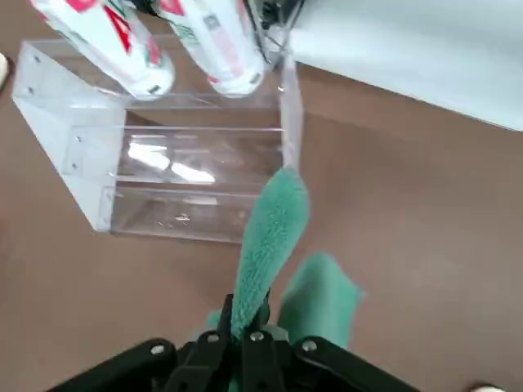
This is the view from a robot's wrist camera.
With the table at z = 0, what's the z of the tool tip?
0.364 m
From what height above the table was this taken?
0.522 m
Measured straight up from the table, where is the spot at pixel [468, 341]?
0.000 m
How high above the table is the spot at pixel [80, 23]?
0.318 m
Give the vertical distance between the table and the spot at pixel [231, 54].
0.265 m
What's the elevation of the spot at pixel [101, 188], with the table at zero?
0.036 m
